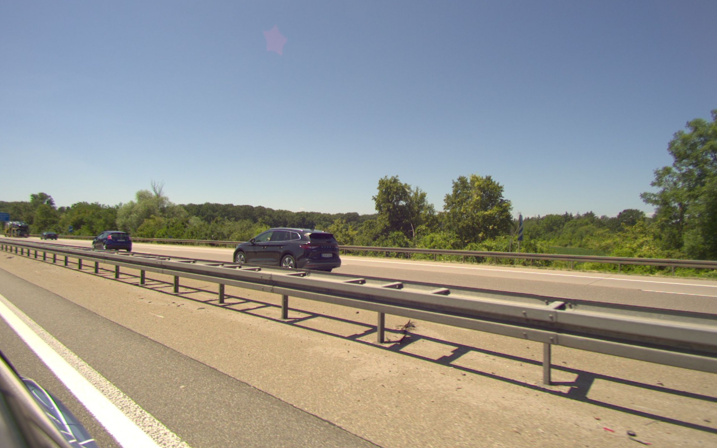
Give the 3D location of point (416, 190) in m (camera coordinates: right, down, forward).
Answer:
(5.36, -3.03, 34.33)

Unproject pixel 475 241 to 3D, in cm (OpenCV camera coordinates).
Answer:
(896, 129, 2862)

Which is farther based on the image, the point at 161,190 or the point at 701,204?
the point at 161,190

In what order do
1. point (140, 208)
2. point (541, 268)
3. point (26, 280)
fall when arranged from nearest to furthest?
point (26, 280) → point (541, 268) → point (140, 208)

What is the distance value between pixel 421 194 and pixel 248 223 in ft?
72.5

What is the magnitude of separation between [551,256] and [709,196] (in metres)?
8.72

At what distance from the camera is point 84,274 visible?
12.5m

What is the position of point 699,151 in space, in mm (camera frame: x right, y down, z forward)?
(18811, -3893, 20910)

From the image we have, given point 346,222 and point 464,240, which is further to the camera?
point 346,222

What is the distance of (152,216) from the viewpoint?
229 ft

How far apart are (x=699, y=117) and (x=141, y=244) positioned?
3403 cm

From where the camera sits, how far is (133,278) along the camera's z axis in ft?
38.0

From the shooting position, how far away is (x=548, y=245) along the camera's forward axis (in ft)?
78.0

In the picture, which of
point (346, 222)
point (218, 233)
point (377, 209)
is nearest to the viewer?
point (377, 209)

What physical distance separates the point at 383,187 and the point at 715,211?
829 inches

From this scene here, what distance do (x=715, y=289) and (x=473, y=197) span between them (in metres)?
18.9

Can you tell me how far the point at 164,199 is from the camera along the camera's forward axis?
7484 centimetres

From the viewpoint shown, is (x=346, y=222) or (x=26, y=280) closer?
(x=26, y=280)

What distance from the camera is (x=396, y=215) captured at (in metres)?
32.1

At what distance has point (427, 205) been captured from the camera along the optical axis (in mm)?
33098

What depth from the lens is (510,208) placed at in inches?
1105

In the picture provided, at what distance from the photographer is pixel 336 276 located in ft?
35.4

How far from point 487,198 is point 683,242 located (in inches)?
488
